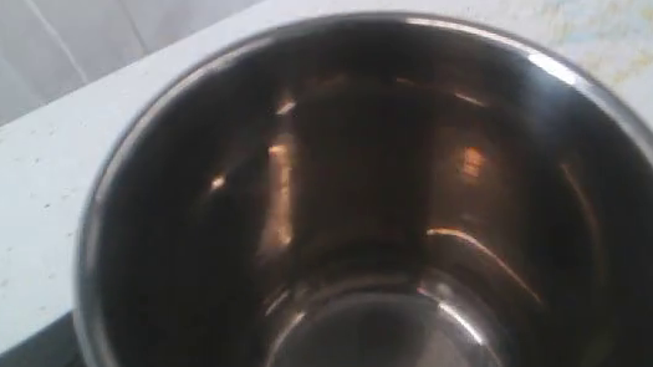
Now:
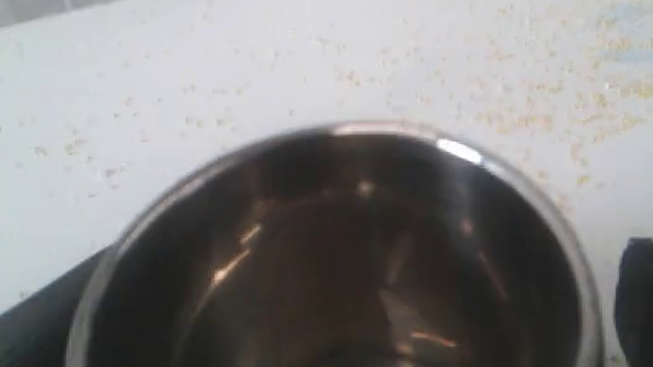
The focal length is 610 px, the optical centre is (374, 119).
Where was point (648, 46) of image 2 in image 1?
[589, 25]
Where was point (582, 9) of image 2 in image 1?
out of view
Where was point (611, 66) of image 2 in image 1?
[557, 50]
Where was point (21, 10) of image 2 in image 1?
[44, 88]
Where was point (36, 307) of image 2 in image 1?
on the gripper
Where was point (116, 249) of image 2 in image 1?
on the gripper
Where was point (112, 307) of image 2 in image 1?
on the gripper
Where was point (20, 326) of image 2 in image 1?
on the gripper
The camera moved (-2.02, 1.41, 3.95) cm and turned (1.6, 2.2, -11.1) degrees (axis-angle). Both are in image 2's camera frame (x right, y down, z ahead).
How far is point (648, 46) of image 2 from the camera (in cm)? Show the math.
Same point in image 1: (589, 25)
Lens distortion: small
Corrected for the turn = (589, 25) rotated by (-1.6, -2.2, 11.1) degrees = (575, 84)
Shift in x = 575 - 648 = -73 px
Pixels from centre = 575 - 374 = 201 px
Depth = (focal length * move right - pixels from centre * move ahead) / shift = (610 * (-2.02) - 201 * 3.95) / (-73) = (-1232.2 - 793.95) / (-73) = -2026.15 / (-73) = 27.8 cm
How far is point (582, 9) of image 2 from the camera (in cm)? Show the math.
Same point in image 1: out of view, so can't triangulate
Estimated depth ~ 31.0 cm
